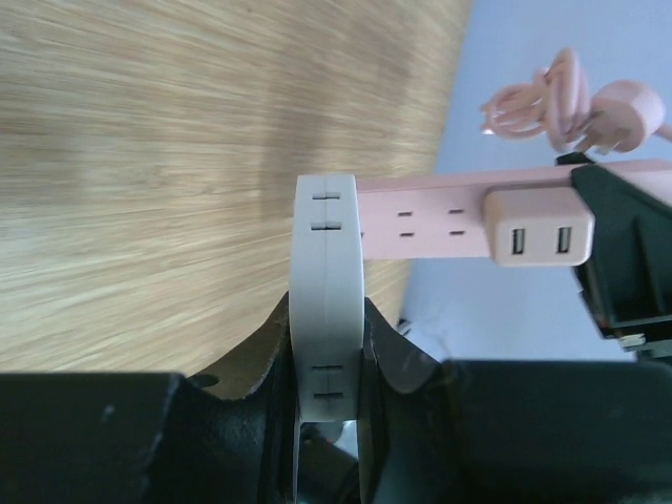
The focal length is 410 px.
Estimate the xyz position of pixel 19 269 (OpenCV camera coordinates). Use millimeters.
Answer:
(-124, 6, 159)

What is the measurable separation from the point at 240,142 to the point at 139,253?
85 millimetres

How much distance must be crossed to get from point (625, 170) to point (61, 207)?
25.3cm

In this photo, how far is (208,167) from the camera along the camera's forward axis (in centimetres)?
22.4

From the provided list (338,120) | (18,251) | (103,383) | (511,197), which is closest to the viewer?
(103,383)

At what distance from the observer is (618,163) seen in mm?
201

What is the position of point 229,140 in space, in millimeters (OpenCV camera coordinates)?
(-60, -64, 231)

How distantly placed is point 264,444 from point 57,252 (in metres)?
0.15

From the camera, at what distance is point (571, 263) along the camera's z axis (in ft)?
0.57

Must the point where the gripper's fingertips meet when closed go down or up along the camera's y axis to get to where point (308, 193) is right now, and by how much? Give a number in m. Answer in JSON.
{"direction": "up", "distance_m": 0.034}

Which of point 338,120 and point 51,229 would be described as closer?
point 51,229

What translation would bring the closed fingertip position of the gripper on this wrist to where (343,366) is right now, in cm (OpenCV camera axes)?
(0.5, 0.7, -5.8)

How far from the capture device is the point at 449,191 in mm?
213

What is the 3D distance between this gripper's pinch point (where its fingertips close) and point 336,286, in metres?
0.06

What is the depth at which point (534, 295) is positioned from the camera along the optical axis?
566 mm

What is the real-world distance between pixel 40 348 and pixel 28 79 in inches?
4.26

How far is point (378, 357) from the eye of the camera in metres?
0.09

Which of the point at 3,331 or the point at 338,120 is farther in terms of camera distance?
the point at 338,120

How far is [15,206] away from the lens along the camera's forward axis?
5.97 inches

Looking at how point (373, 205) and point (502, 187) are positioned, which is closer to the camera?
point (502, 187)

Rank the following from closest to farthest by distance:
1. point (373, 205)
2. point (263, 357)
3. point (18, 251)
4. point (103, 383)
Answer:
point (103, 383) → point (263, 357) → point (18, 251) → point (373, 205)

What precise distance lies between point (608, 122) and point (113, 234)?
0.26 meters

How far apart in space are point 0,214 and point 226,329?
0.15 m

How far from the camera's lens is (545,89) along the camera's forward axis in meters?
0.24

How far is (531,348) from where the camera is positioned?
584 millimetres

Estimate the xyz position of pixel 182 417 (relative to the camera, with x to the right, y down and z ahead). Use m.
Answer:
(-0.016, 0.016, 0.041)

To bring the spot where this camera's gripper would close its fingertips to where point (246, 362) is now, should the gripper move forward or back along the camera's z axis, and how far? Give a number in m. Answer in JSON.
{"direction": "back", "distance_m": 0.063}
